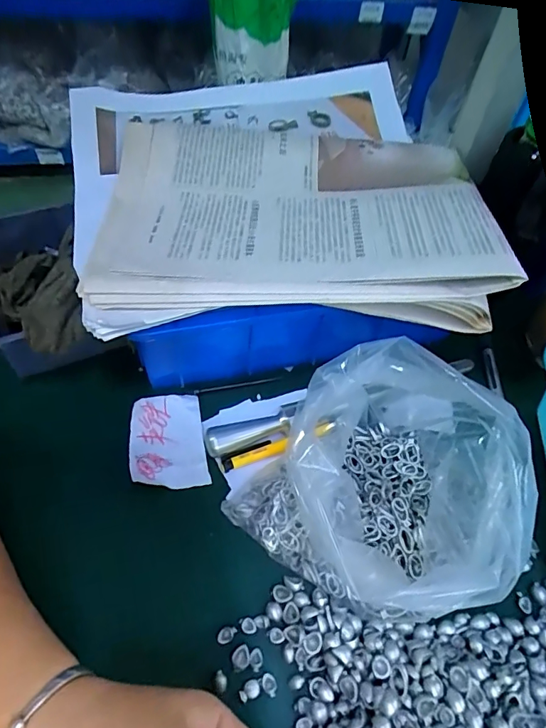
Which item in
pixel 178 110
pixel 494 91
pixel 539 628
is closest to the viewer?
pixel 539 628

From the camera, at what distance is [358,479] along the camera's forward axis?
12.20 inches

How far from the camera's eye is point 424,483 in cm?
31.3

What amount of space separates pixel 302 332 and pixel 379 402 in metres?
0.087

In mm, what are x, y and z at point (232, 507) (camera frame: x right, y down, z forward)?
(-28, 98, 315)

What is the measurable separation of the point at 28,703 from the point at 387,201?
13.98 inches

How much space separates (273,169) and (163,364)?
18.0 cm

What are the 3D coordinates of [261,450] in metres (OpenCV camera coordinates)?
(-0.009, 0.064, 0.341)

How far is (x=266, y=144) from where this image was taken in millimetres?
384

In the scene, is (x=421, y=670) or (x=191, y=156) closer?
(x=421, y=670)

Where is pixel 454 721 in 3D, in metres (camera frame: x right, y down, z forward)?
(0.097, 0.192, 0.247)

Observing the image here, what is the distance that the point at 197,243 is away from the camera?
31.9 cm

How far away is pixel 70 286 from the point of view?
0.327 meters

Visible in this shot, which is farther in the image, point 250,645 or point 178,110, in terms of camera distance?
point 178,110

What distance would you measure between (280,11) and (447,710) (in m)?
1.249

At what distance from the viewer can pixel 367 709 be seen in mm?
251

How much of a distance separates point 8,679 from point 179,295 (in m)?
0.212

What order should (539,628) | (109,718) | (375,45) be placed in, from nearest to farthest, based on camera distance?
(109,718) < (539,628) < (375,45)

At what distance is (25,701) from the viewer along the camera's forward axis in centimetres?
19.4

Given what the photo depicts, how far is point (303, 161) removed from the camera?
37.6cm

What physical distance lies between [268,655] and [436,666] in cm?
9.6

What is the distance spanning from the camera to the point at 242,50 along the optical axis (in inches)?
44.57

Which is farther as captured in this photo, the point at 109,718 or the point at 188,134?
the point at 188,134
